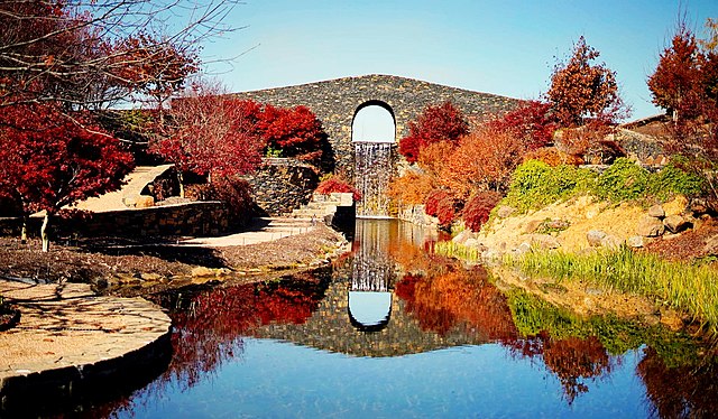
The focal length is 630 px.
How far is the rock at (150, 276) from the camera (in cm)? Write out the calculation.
Opposite edges: (140, 277), (161, 277)
Actual size ≈ 37.5 cm
Size in pixels = 161 - 140 = 21 px
Distance = focal length · actual size / size in pixels = 630 · 37.5 / 21 = 1125.0 cm
